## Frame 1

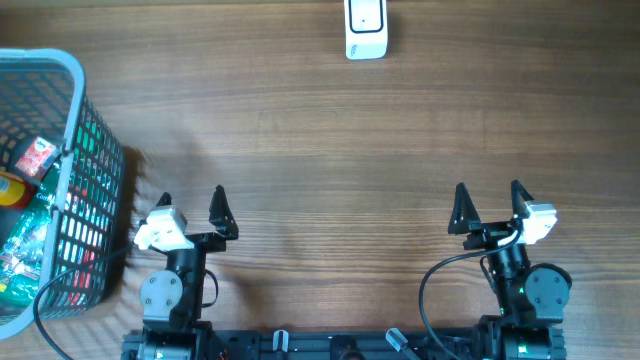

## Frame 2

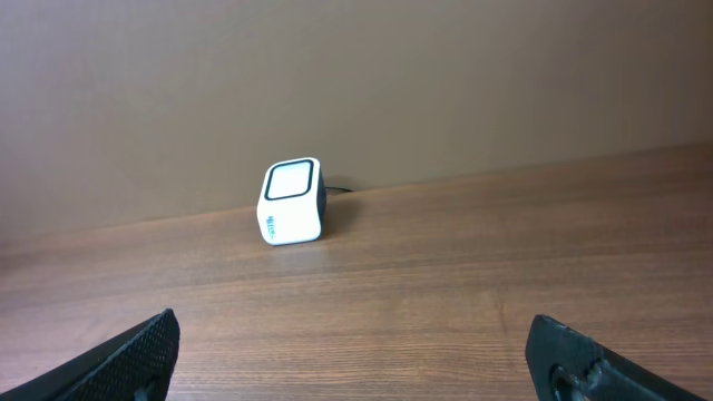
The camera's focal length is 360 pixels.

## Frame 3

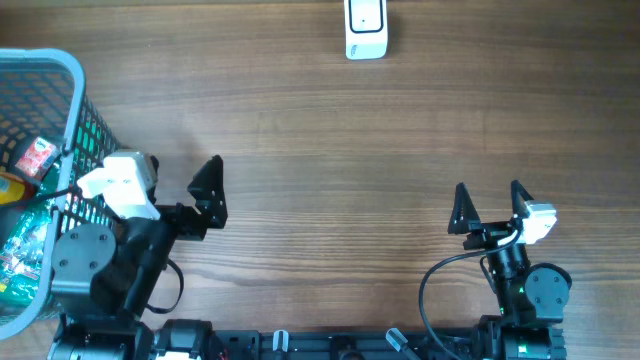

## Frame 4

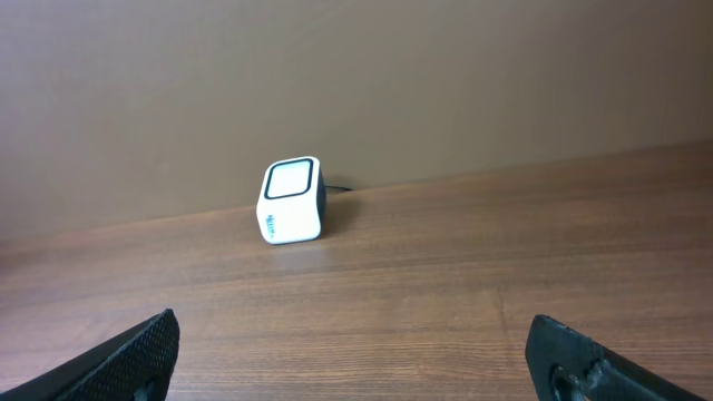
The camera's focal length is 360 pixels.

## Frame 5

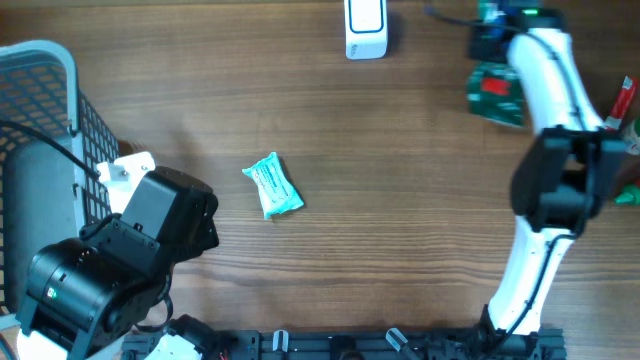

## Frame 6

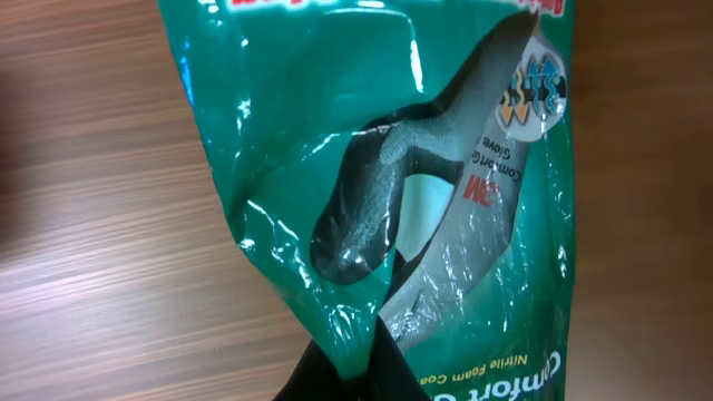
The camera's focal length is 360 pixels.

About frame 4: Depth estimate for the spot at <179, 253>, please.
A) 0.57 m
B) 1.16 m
A

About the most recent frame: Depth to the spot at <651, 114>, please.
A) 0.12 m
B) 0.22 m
B

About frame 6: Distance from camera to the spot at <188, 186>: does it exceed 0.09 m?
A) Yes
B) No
A

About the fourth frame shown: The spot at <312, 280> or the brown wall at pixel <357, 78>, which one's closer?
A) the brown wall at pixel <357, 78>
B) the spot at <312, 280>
B

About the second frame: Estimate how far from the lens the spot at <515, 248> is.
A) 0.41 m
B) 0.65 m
A

